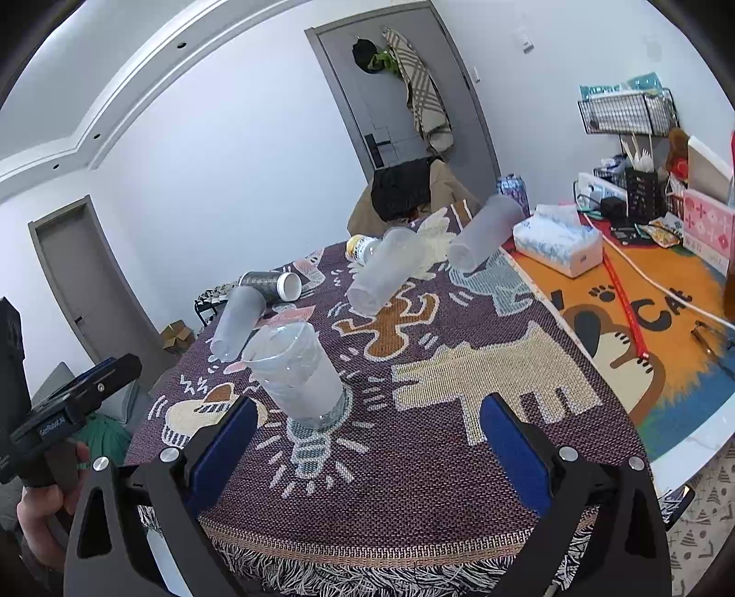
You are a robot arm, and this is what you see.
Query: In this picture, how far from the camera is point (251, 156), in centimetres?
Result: 164.6 cm
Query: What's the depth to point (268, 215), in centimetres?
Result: 188.2 cm
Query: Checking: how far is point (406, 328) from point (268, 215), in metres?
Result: 1.851 m
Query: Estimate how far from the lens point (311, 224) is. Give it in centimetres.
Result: 191.8 cm
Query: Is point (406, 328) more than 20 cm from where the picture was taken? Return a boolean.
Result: true
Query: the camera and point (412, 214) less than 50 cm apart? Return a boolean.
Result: false
